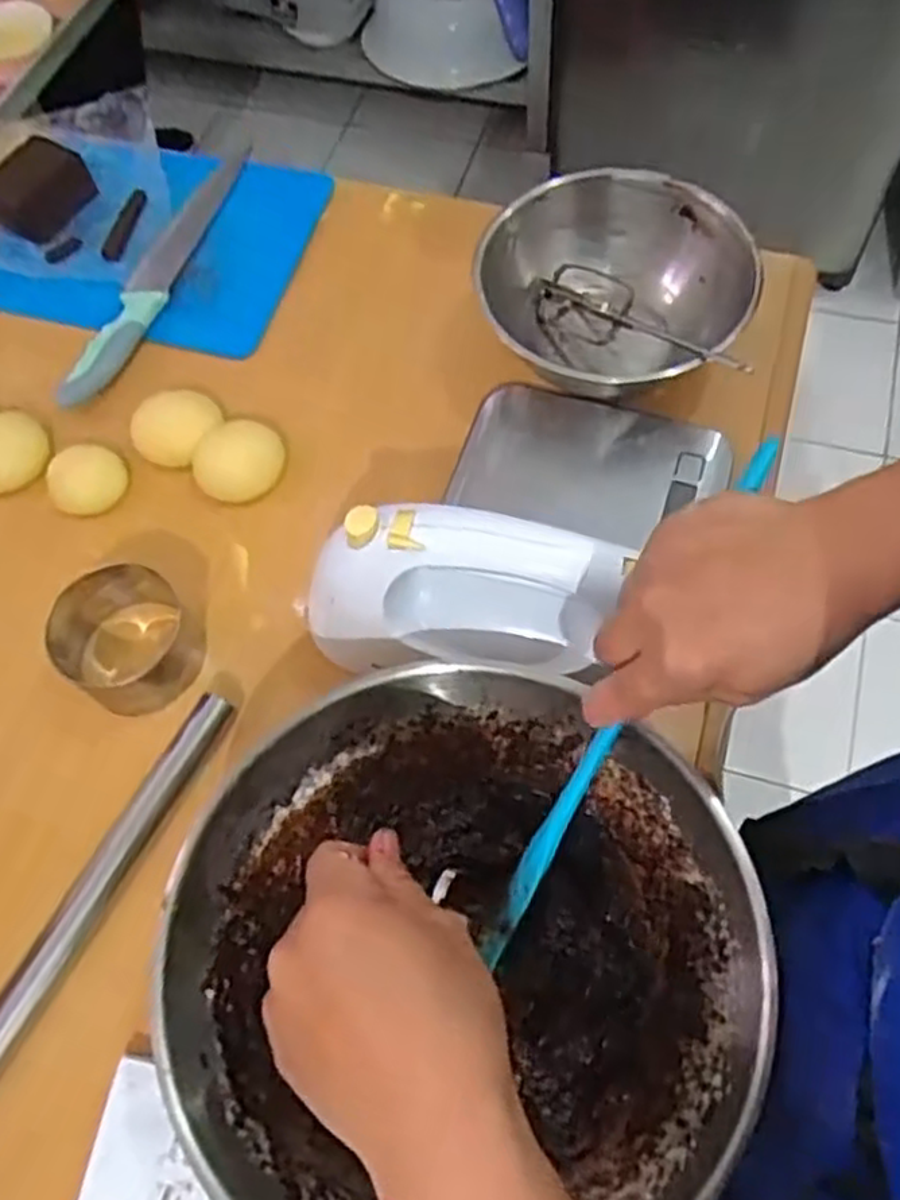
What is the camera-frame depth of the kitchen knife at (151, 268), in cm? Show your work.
Edges: (244, 146), (69, 407)
True span parallel to the image plane ~ 24.4 cm
Span in the image = sqrt((244 - 69)**2 + (407 - 146)**2) = 314 px
Focal length ~ 880 px
Depth = focal length * true span / span in the image = 880 * 24.4 / 314 = 68.4 cm
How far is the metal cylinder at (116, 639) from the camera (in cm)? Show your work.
Edges: (70, 583), (181, 694)
True span parallel to the image plane ~ 9.9 cm
Span in the image = sqrt((181 - 70)**2 + (694 - 583)**2) = 157 px
Depth = focal length * true span / span in the image = 880 * 9.9 / 157 = 55.5 cm
